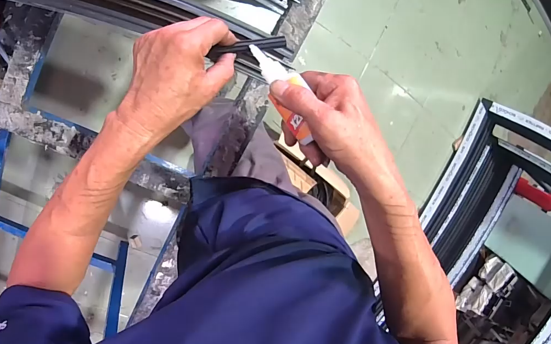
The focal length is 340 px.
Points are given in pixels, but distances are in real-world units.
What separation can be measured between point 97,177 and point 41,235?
3.36 inches

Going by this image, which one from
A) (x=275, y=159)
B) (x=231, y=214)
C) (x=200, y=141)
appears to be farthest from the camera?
(x=200, y=141)

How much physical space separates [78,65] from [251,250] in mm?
1103

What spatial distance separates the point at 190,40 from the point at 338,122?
0.459ft

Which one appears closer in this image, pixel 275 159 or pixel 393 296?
pixel 393 296

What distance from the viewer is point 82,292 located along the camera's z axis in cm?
134.2

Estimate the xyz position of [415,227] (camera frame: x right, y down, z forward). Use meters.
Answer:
(0.140, 0.051, 0.311)

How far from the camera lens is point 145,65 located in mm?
271

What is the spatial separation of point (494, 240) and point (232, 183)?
225.2 cm

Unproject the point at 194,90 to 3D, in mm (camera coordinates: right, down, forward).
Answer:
(-68, -71, 279)

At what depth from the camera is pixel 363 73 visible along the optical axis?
56.12 inches

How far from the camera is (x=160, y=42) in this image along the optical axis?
0.863 ft

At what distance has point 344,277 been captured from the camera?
1.149ft

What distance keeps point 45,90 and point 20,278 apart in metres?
1.164

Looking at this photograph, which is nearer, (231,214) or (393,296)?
(393,296)

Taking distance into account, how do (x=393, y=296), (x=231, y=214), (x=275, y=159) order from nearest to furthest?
(x=393, y=296), (x=231, y=214), (x=275, y=159)

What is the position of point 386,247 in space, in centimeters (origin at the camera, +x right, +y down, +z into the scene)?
(11.5, 7.4, 32.9)

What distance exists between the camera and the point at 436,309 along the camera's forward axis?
0.317 meters

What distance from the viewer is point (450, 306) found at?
32.5 cm

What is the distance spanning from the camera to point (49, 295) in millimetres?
256

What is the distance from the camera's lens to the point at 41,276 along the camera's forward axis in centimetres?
24.9

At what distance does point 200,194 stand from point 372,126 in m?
0.299

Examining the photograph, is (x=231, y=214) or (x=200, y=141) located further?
(x=200, y=141)
